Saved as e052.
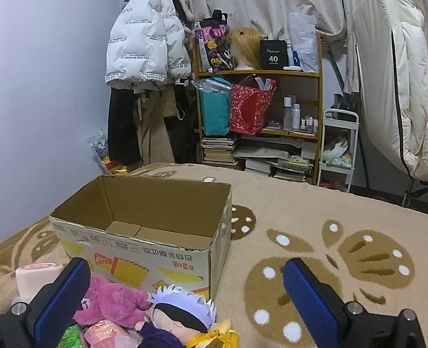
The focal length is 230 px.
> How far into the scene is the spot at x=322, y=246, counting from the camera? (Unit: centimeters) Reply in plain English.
Looks like 35.6cm.
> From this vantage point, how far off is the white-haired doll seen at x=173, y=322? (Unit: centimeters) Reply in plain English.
That's 19.8cm.
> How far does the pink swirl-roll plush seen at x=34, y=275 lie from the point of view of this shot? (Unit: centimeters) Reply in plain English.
It's 21.4cm away.
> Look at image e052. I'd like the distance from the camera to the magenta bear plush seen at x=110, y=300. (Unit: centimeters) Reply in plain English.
The magenta bear plush seen at x=110, y=300 sits about 21.3cm away.
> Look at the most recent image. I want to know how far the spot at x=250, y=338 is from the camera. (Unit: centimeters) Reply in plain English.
I'd say 21.7cm.
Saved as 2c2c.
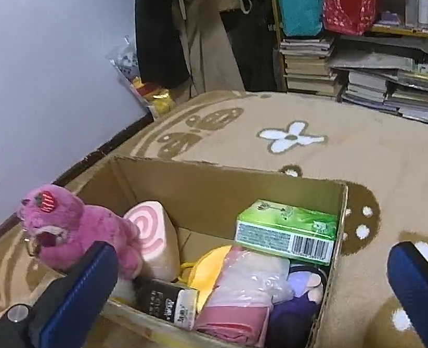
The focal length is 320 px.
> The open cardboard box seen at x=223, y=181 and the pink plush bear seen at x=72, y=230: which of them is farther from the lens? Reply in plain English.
The open cardboard box is more distant.
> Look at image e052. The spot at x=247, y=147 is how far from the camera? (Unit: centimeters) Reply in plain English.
About 131.6cm from the camera.
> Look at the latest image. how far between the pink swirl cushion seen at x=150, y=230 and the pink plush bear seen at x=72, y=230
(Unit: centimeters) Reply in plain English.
About 9.0cm apart.
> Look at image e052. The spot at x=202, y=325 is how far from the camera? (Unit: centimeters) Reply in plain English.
20.5cm or so.
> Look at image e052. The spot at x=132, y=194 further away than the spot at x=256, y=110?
No.
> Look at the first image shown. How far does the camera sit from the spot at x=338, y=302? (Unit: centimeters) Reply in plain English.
It's roughly 6.7cm from the lens.
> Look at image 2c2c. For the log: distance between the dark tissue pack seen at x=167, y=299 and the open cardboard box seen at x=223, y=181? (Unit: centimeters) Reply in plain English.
They're about 11.7cm apart.
